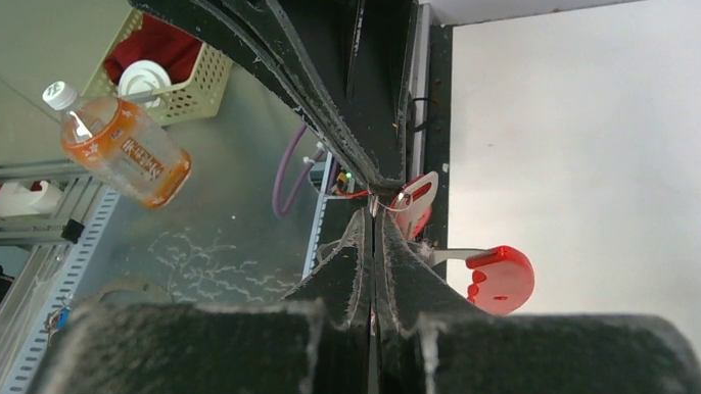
For grasp planning: is the width of the orange bottle less than 20 cm?
Yep
Using the wrist camera's axes, express the position of the orange bottle located at x=118, y=143 relative to the yellow basket located at x=189, y=99 as left/right, up/down and forward/back distances. (in cm) Positive means right and down and forward.
[-2.8, 7.6, -14.0]
